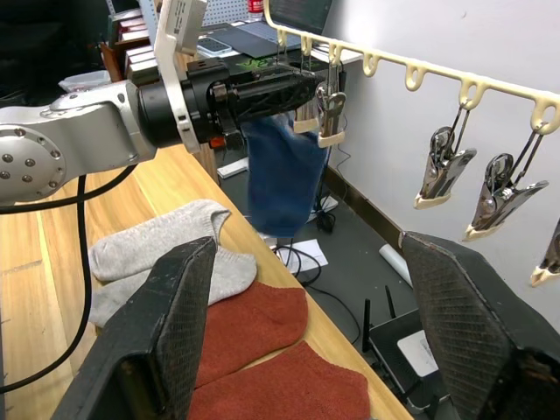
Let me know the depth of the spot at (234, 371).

About 0.312 m.

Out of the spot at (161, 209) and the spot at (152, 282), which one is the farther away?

The spot at (161, 209).

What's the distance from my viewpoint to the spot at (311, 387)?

About 0.299 m.

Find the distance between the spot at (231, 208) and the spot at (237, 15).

About 1.053 m.

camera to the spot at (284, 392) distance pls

About 0.296 m.

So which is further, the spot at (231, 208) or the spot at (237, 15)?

The spot at (237, 15).

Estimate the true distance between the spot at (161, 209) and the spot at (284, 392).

About 0.297 m.

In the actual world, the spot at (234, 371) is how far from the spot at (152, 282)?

About 0.273 m.

